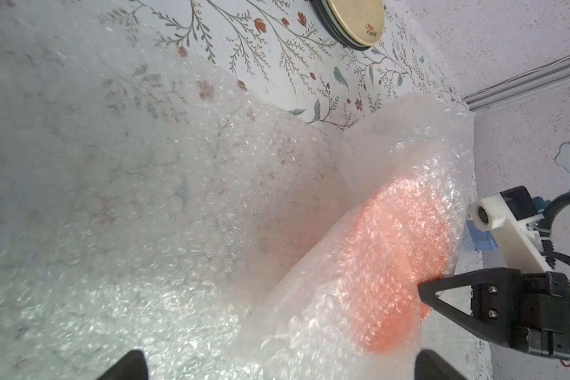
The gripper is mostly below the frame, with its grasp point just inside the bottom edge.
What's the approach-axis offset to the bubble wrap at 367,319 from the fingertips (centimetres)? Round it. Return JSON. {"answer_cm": 10}
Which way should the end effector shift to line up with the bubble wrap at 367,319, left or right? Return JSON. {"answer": "right"}
